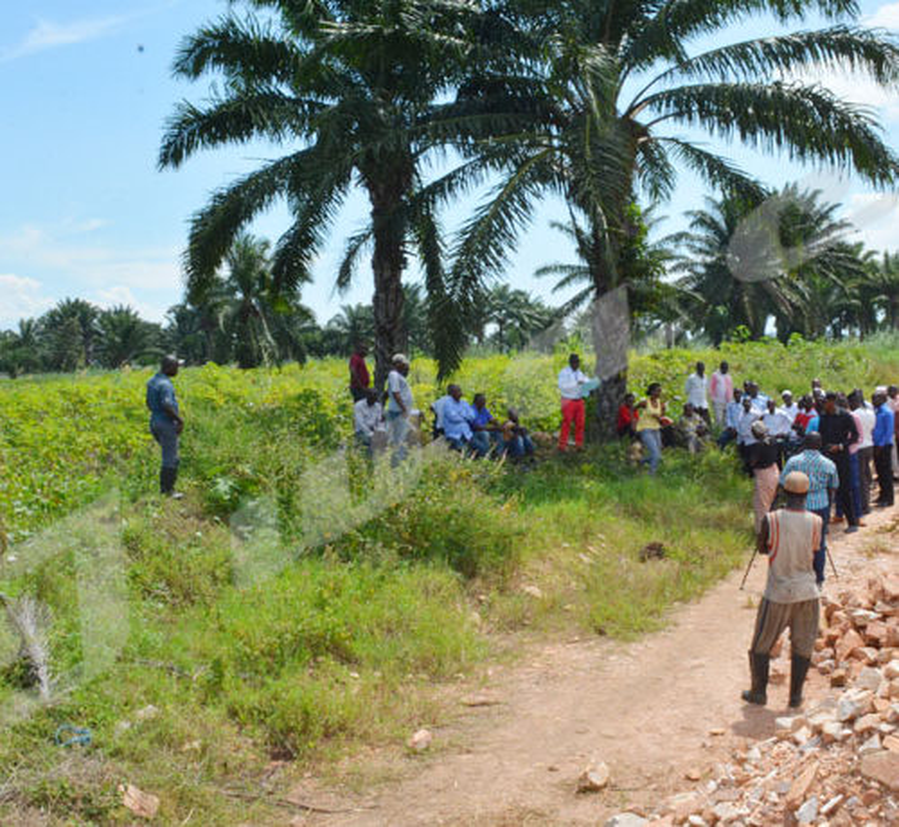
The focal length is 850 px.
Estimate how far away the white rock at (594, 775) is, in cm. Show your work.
Edge pixels: (578, 780), (610, 780)
Real span ≈ 17.0 cm
Apparent span = 610 - 578 = 32 px
Distance from the camera = focal length × real span / apparent span = 850 × 17.0 / 32 = 451.6 cm
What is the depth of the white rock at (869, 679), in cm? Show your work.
Edge pixels: (857, 675), (882, 682)
Real span ≈ 14.8 cm
Apparent span = √((882 - 857)² + (682 - 675)²) = 26 px
Distance from the camera = focal length × real span / apparent span = 850 × 14.8 / 26 = 483.8 cm
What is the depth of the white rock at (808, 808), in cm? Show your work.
Edge pixels: (808, 797), (808, 823)
Real span ≈ 11.1 cm
Apparent span = 823 - 797 = 26 px
Distance from the camera = focal length × real span / apparent span = 850 × 11.1 / 26 = 362.9 cm
